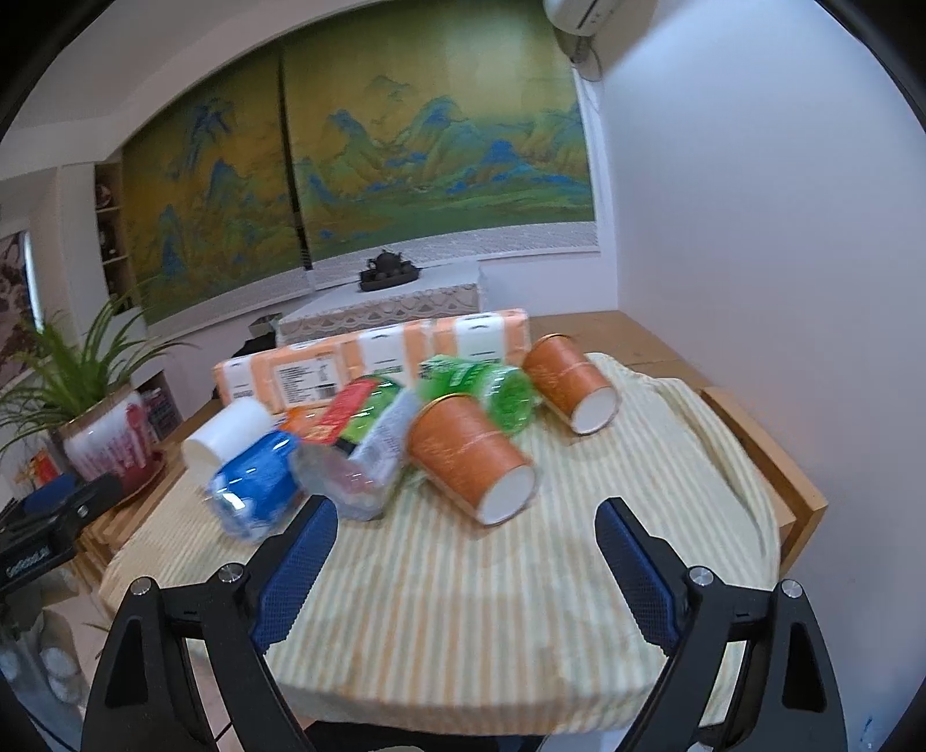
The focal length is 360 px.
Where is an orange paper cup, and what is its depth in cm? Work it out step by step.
Pixel: (455, 442)
Opposite edges: (423, 409), (521, 508)
Apparent size = sqrt((521 - 423)^2 + (508 - 409)^2) = 139 px
True size ≈ 10.5 cm
Depth = focal length * true size / apparent size = 360 * 10.5 / 139 = 27.2 cm
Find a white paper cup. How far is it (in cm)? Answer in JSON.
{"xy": [223, 437], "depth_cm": 29.2}
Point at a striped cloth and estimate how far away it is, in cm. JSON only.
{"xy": [438, 622], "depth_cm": 18.3}
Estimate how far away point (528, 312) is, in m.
1.787
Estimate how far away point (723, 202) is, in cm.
69.8
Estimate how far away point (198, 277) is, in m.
1.664
